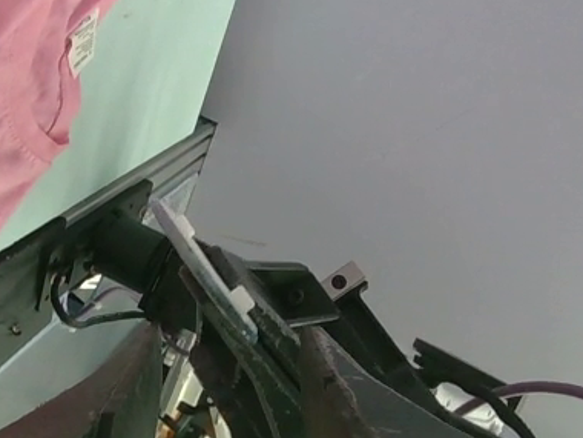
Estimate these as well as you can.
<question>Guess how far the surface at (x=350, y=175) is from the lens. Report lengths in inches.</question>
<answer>Close to 31.7 inches.</answer>
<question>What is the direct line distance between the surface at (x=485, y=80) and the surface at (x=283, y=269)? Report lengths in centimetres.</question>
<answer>approx 57.5 centimetres</answer>
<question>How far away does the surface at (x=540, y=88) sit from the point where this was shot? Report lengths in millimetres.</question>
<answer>About 715 millimetres.</answer>
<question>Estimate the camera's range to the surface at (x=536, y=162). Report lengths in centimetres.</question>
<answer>I'd estimate 74.3 centimetres.</answer>
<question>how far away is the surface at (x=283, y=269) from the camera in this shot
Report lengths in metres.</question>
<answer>0.230 metres or so.</answer>
